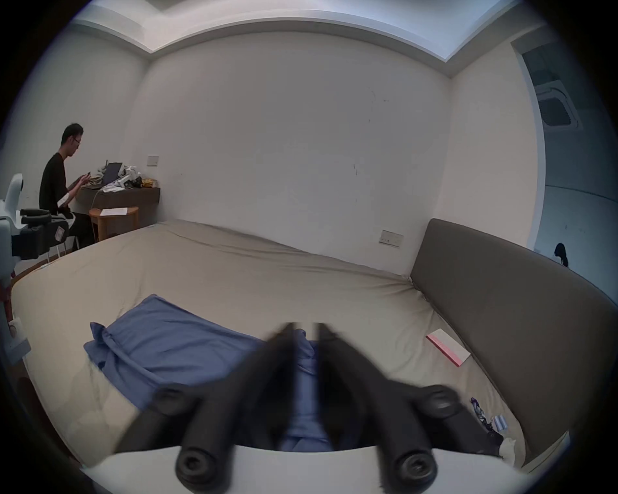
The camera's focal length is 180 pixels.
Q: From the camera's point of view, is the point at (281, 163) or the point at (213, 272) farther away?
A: Probably the point at (281, 163).
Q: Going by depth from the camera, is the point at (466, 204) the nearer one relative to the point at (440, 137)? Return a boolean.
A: true
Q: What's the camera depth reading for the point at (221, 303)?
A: Close to 58.7 cm.
